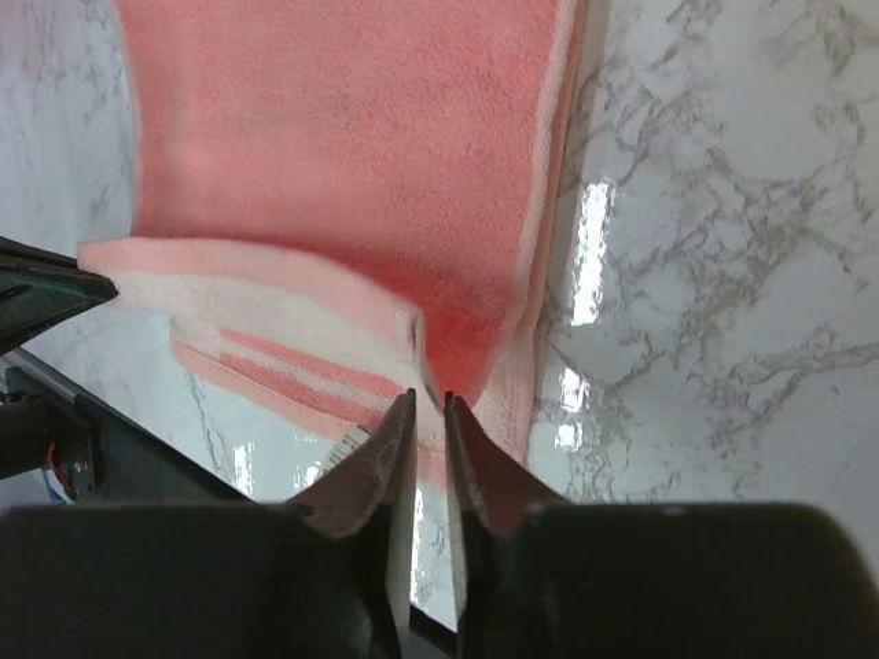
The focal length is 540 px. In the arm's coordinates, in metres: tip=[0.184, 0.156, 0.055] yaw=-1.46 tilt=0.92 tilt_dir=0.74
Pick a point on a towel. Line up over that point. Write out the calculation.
Towel: pixel (344, 151)
Where the gripper would land: (506, 375)
Offset right in the picture ≈ -0.067 m
Offset up in the picture ≈ 0.079 m
Picture right, in the arm's axes = (cos(yaw), sin(yaw)) = (cos(-1.46), sin(-1.46)) = (0.111, -0.994)
Picture up, in the arm's axes = (-sin(yaw), cos(yaw)) = (0.994, 0.111)
Move = offset right · picture right + offset up · picture up = -0.067 · (0.111, -0.994) + 0.079 · (0.994, 0.111) = (0.071, 0.075) m
Goal = tip + move = (0.184, 0.156) + (0.071, 0.075) = (0.255, 0.231) m
Distance to move = √(0.071² + 0.075²) = 0.103 m
Lined up already (within 0.02 m)? 0.103 ≥ 0.02, so no
